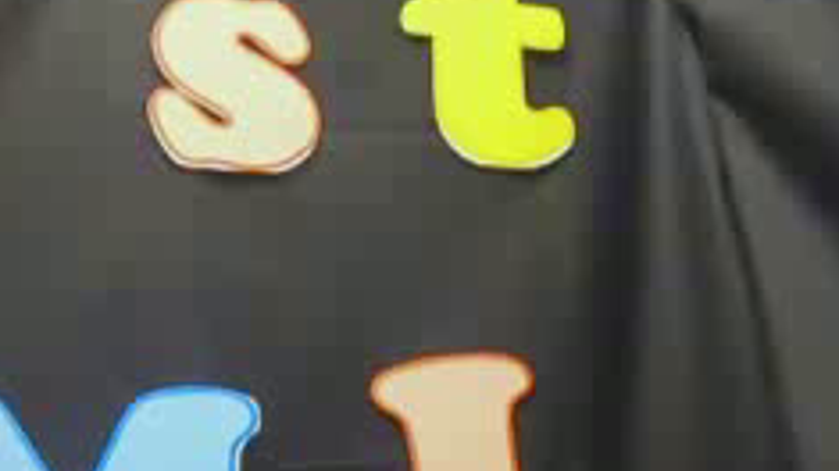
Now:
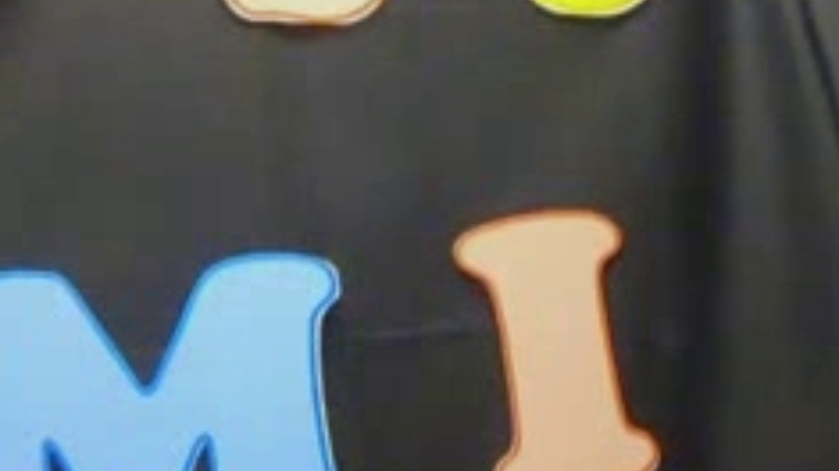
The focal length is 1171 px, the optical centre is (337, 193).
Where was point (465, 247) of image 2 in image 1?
[382, 386]
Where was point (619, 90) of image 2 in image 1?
[538, 239]
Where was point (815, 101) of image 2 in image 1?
[726, 247]
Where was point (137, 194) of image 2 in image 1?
[73, 326]
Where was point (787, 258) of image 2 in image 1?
[693, 398]
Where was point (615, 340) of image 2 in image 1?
out of view
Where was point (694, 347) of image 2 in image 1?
out of view
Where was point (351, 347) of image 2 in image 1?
out of view
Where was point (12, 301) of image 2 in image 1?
out of view
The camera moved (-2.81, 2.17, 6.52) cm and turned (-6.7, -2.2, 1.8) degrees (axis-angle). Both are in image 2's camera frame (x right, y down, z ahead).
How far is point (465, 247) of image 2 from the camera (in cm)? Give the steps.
Match in image 1: (382, 386)
Lens distortion: too large to triangulate
Estimated depth: about 109.9 cm
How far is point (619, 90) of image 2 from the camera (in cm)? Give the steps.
Match in image 1: (538, 239)
Lens distortion: too large to triangulate
Estimated depth: about 120.4 cm
